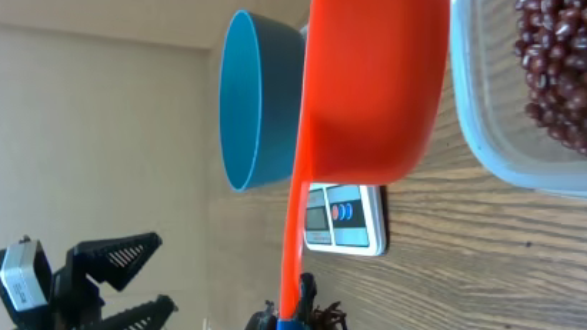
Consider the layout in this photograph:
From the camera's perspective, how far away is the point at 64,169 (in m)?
1.061

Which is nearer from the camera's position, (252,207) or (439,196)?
(439,196)

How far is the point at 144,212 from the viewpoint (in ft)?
3.694

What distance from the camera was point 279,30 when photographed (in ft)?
1.281

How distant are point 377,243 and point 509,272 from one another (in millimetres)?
127

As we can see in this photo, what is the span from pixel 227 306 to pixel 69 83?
2.040 ft

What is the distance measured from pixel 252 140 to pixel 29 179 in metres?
0.754

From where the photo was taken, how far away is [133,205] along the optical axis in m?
1.116

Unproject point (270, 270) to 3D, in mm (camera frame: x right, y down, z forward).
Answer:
(-33, 155, 681)

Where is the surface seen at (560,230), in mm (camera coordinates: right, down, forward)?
(135, 33, 229)

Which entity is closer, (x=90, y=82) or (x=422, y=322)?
(x=422, y=322)

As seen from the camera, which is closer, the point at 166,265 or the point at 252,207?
the point at 252,207

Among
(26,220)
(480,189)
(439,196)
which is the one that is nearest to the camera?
(480,189)

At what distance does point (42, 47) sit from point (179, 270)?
60.7cm

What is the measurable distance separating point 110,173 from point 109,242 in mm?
675

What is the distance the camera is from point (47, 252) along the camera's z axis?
1036 millimetres

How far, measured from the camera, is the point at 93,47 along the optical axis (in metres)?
1.102

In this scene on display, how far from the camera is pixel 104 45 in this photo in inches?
43.80

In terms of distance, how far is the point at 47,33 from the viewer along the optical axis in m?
1.068

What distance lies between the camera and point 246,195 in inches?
32.49

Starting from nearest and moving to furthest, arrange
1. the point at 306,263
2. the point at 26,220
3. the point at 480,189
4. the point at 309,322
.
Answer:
the point at 309,322 < the point at 480,189 < the point at 306,263 < the point at 26,220

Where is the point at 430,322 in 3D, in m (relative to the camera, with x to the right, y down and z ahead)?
(0.097, 0.112, 0.325)

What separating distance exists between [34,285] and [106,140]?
0.778 metres
